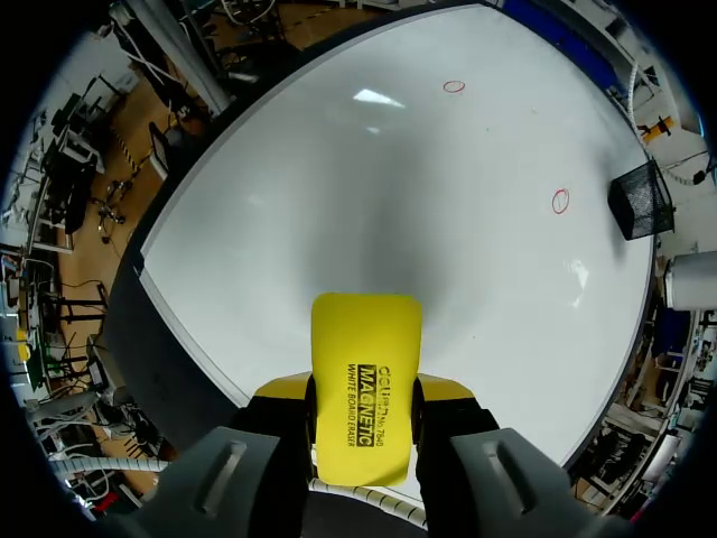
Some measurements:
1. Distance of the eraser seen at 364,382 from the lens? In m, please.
The range from the camera to the eraser seen at 364,382 is 0.088 m.
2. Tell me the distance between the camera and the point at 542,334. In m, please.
The point at 542,334 lies at roughly 0.166 m from the camera.
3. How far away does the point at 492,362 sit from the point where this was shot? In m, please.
The distance between the lens and the point at 492,362 is 0.166 m.
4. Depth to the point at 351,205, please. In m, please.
The point at 351,205 sits 0.176 m from the camera.
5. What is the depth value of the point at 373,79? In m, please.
From the lens, the point at 373,79 is about 0.187 m away.
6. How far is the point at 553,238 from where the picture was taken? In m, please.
The depth at the point at 553,238 is 0.173 m.
